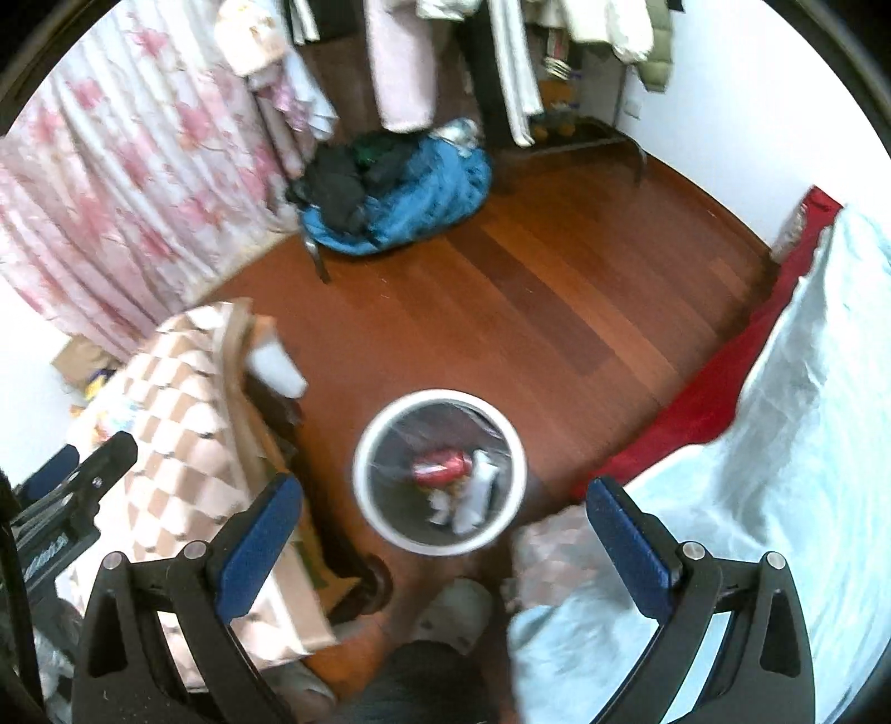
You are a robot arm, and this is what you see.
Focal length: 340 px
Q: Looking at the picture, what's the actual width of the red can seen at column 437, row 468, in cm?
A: About 7.0 centimeters, judging by the image.
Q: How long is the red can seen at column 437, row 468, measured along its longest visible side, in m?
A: That's around 0.121 meters.
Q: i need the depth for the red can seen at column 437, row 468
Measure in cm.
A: It's roughly 65.2 centimeters from the lens.
